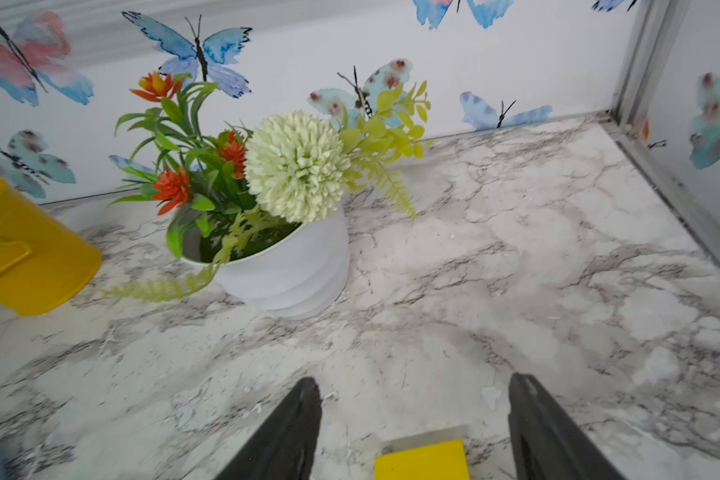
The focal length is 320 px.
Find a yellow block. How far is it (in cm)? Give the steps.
Location: (422, 470)
Edges: (375, 473), (468, 469)
Apparent size = sqrt((468 - 375)**2 + (473 - 469)**2) = 93 px
Physical size ~ 6.1 cm
Distance = focal length * physical size / apparent size = 320 * 6.1 / 93 = 21.0 cm
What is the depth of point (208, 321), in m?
0.317
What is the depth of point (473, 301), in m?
0.289
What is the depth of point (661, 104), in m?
0.404
